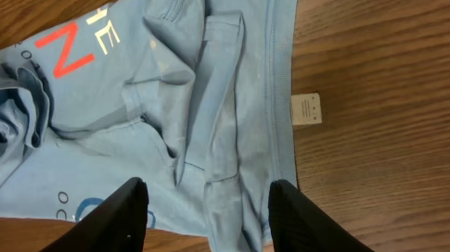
Question: Suppose the photo fades out column by column, beginning on the left. Is the grey garment near column 140, row 92 gone before the middle of the picture?
Answer: yes

Question: Would nudging the camera leftward bring the grey garment near column 140, row 92 closer to the middle of the view?
Answer: yes

